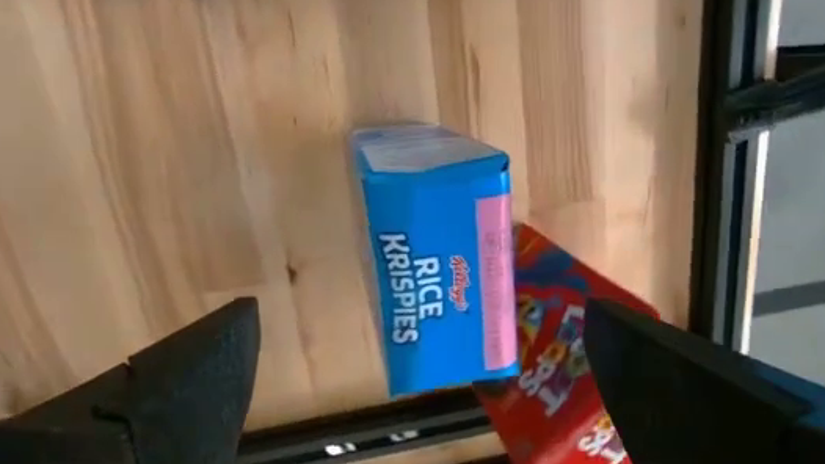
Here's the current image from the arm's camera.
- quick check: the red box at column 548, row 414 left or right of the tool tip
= right
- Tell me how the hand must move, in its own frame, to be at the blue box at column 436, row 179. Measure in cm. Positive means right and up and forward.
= (0.4, 2.1, 4.0)
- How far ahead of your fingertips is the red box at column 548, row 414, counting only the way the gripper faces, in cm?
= 4.9
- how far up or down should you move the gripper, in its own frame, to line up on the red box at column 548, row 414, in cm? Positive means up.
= -6.6
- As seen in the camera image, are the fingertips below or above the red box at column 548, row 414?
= above
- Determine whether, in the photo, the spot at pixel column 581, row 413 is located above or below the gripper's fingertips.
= below
